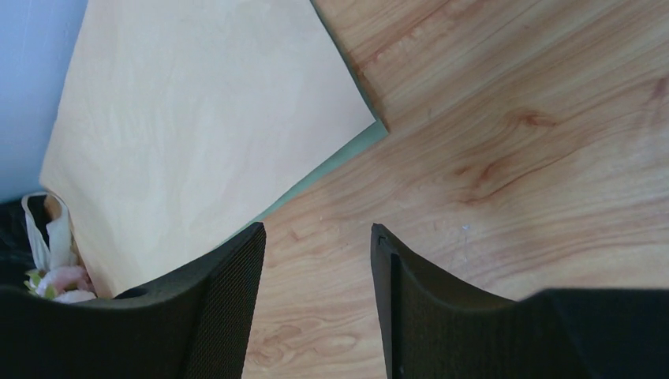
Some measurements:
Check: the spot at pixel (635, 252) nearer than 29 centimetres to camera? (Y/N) Y
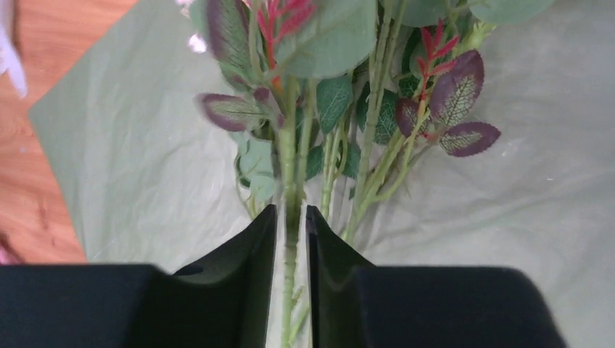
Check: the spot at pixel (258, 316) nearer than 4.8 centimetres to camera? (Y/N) N
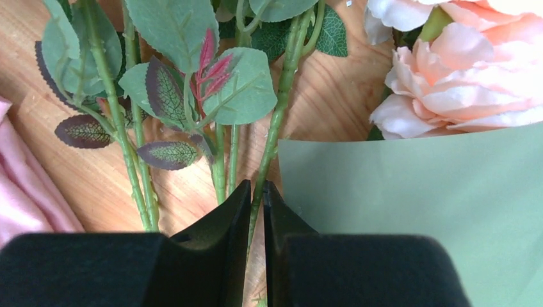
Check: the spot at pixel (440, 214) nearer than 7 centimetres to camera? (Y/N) N
